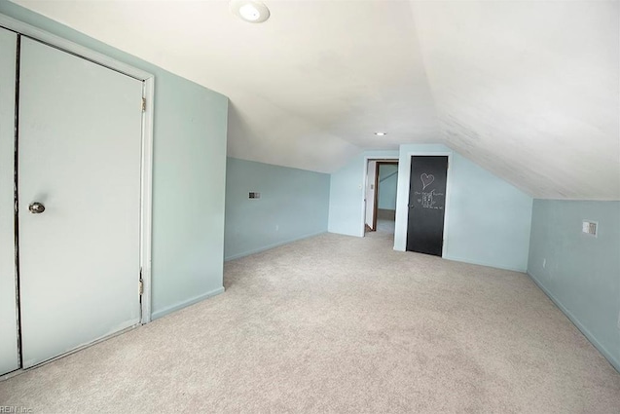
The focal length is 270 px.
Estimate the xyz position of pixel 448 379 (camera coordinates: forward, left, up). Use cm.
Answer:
(165, -85, -106)

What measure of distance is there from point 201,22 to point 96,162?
112 cm

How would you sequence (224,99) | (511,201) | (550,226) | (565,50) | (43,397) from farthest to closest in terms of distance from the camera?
(511,201) > (550,226) > (224,99) > (43,397) > (565,50)

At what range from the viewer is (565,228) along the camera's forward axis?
2810 mm

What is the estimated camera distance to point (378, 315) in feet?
8.08

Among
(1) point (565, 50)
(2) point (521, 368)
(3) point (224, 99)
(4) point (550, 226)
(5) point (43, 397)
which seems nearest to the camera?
(1) point (565, 50)

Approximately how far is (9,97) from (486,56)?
2.51 meters

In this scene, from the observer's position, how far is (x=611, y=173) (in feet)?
5.52

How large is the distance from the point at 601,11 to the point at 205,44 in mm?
1935

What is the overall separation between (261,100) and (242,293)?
2070 millimetres

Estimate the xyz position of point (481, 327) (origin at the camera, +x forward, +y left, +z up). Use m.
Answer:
(2.30, -1.46, -1.03)

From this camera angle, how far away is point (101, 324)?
6.18 ft

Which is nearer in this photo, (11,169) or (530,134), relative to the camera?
(11,169)

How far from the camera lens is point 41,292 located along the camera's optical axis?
1.59 metres

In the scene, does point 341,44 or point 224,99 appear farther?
point 224,99

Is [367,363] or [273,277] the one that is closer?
[367,363]

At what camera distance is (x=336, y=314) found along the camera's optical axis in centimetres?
245

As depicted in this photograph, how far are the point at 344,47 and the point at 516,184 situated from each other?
354 centimetres

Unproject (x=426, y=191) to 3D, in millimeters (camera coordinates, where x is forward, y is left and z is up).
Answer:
(4791, -2079, 276)

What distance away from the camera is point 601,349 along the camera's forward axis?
1.99 metres

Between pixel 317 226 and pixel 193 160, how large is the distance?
13.5 feet

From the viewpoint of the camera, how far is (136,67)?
1.95 m

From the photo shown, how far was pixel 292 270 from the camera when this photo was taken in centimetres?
367
